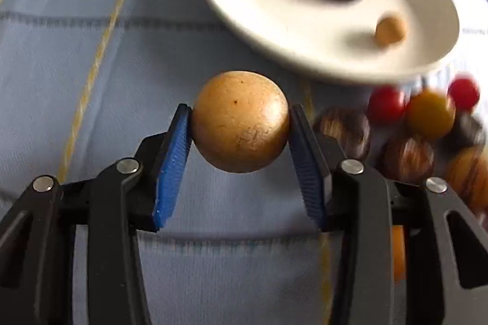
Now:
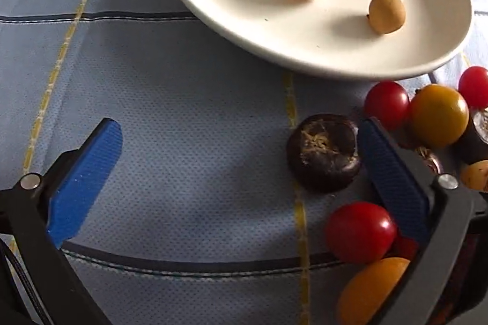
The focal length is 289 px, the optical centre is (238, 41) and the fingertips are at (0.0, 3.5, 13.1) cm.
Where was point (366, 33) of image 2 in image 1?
[372, 45]
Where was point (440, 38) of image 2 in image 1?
[433, 50]
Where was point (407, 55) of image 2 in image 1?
[405, 64]
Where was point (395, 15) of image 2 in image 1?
[397, 31]
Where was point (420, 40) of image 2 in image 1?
[415, 52]
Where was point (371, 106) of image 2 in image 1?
[374, 105]
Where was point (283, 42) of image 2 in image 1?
[302, 52]
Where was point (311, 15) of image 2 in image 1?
[325, 29]
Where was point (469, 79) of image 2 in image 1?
[456, 85]
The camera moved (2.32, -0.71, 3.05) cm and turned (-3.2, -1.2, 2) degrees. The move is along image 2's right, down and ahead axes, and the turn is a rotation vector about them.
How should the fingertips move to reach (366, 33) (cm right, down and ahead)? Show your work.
In image 1: (372, 45)
Lens distortion: too large to triangulate
Depth by eye: about 18.7 cm
Right of the camera: about 8.8 cm
Down from the camera: about -0.5 cm
From the fingertips = (right, down, depth) - fingertips = (8.8, -0.5, 18.7) - (0.0, 3.5, 13.1) = (8.8, -4.0, 5.6) cm
Would the fingertips close on that exact spot? no
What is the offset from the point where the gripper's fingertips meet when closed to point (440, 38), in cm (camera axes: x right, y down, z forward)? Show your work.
In image 1: (433, 50)
Lens distortion: too large to triangulate
Depth by eye: about 16.9 cm
Right of the camera: about 14.4 cm
Down from the camera: about -0.2 cm
From the fingertips = (right, down, depth) - fingertips = (14.4, -0.2, 16.9) - (0.0, 3.5, 13.1) = (14.4, -3.7, 3.8) cm
Would the fingertips close on that exact spot? no
